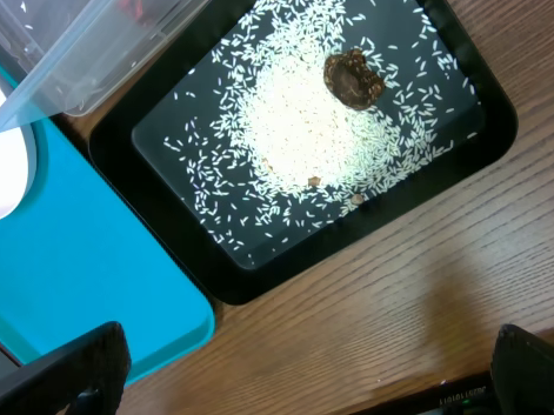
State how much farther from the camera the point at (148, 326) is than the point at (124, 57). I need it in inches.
5.2 inches

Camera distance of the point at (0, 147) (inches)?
15.2 inches

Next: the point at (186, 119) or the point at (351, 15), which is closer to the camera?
the point at (351, 15)

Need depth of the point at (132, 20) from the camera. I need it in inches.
10.3 inches

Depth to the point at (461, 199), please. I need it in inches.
11.1 inches

